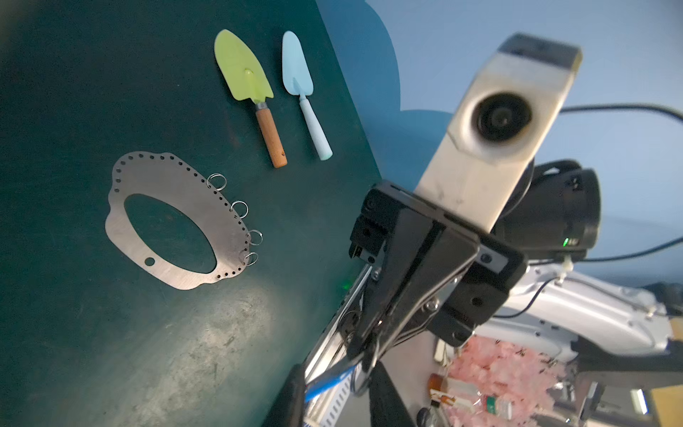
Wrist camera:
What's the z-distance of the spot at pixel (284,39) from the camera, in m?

0.391m.

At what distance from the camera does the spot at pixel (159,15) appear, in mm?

284mm.

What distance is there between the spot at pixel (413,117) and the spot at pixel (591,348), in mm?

492mm.

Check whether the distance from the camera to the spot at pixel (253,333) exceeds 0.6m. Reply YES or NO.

NO.

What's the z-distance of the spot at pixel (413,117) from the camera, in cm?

56.3cm.

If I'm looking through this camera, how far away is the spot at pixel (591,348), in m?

0.312m.

